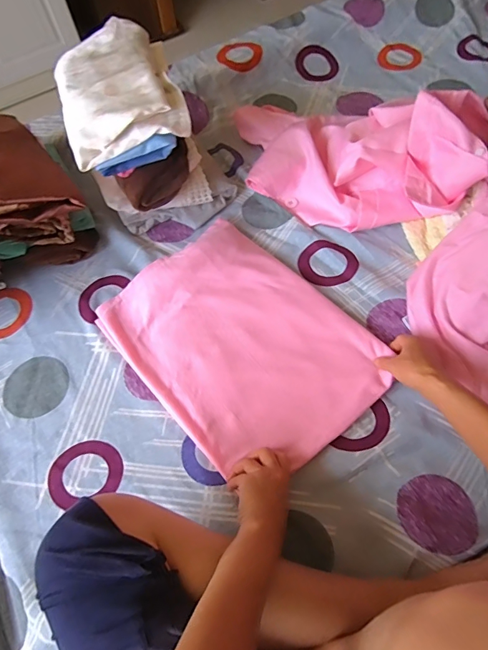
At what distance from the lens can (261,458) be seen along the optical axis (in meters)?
0.50

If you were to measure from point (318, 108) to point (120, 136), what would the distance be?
45.3cm

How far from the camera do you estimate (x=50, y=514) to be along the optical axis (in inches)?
20.31

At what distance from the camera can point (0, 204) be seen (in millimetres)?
539

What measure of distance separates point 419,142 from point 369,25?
0.47 meters

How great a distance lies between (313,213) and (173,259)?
0.854ft

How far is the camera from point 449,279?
570mm

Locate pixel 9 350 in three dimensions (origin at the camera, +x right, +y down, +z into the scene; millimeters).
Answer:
(-360, 39, 622)

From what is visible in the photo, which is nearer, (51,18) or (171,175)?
(171,175)

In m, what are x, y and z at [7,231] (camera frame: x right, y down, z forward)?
(-0.350, -0.138, 0.601)

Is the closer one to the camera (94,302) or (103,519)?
(103,519)

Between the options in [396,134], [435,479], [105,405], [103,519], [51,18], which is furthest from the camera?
[51,18]

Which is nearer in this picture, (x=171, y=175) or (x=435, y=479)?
(x=435, y=479)

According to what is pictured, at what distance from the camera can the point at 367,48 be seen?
35.08 inches

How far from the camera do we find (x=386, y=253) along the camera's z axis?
67.1 cm

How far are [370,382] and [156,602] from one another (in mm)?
368

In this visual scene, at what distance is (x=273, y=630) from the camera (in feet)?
1.19

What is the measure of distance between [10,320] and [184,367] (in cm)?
30.0

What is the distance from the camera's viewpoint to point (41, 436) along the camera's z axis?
560 millimetres

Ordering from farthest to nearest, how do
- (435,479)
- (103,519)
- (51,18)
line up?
1. (51,18)
2. (435,479)
3. (103,519)

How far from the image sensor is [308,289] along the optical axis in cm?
62.8

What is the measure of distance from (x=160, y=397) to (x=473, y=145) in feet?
1.86

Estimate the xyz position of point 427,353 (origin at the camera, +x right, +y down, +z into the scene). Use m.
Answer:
(0.232, 0.036, 0.515)
